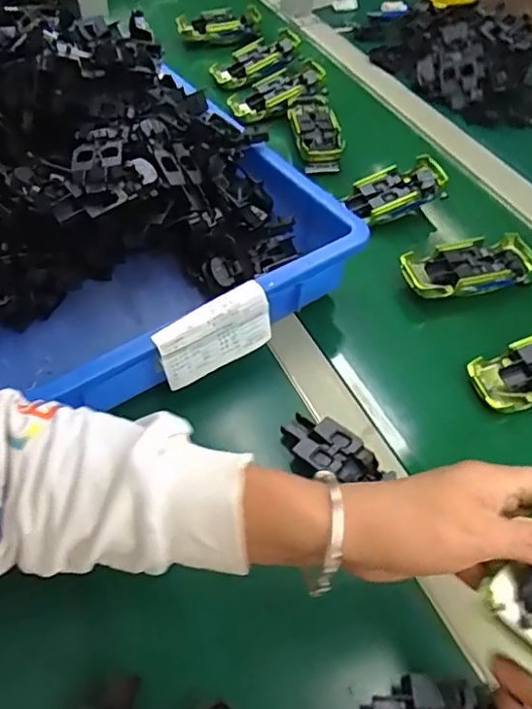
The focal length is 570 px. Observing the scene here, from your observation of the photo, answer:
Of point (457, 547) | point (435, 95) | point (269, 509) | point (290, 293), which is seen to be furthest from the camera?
point (435, 95)

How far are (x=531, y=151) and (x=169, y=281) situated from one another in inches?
25.89

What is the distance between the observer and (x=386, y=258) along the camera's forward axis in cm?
65.1

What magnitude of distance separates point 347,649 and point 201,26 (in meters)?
0.883

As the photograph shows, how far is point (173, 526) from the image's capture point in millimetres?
296

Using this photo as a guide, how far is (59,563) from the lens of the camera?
1.023ft

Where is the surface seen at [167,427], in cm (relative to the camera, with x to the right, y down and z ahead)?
(-5.7, 4.2, 32.2)

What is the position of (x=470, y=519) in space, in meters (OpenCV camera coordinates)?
(0.096, 0.078, 0.274)

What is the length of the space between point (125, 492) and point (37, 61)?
460 mm

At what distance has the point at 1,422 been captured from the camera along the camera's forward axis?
310mm

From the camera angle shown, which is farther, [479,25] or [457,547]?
[479,25]

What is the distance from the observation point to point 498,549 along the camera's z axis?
0.908 feet

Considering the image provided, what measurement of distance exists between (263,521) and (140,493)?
6.7cm

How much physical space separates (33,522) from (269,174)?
1.373ft

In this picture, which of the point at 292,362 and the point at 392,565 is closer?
the point at 392,565

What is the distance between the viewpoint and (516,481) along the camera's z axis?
0.305m

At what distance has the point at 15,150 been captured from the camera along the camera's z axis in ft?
1.852

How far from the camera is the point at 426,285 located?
0.558 metres

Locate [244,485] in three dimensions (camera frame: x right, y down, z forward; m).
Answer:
(-0.012, 0.070, 0.302)

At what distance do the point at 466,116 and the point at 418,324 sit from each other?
1.241 feet

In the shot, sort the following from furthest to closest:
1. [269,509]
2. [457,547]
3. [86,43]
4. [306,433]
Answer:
[86,43] > [306,433] > [269,509] > [457,547]

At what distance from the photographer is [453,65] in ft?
2.515

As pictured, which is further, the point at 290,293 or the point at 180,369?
the point at 290,293
